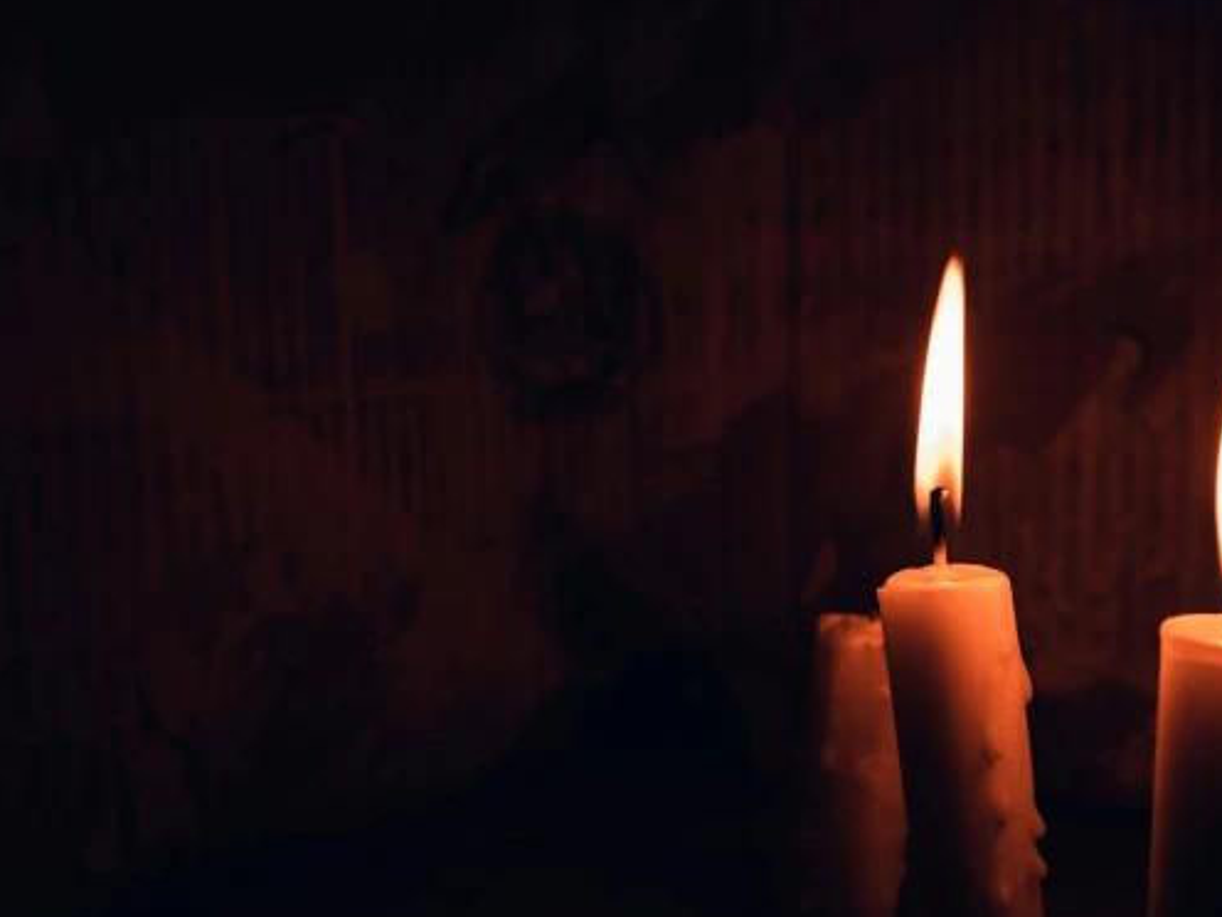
distance from camera to the spot at (553, 30)? In centimeters, please. Tell me briefly.
Looks like 36 cm.
Could you estimate how far the orange flame @ (942, 400) is from the camera? In centimeters, please. Answer in a sentence.
It's 25 cm away.
If you measured straight from the orange flame @ (942, 400) to the spot at (873, 348) with a ruler, what would you get? In centimeters, please. Answer in a sentence.
The distance is about 12 cm.
